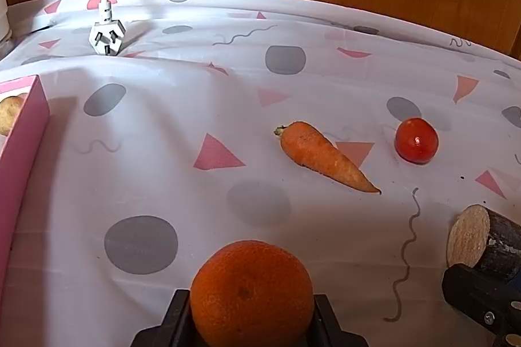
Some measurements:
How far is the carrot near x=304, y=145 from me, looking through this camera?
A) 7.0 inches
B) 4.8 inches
A
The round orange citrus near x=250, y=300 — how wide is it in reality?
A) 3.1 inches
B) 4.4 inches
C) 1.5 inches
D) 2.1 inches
C
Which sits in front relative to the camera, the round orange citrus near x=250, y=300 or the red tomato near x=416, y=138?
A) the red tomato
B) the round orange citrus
B
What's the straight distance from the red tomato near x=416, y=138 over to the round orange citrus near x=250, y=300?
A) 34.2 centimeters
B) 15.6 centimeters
B
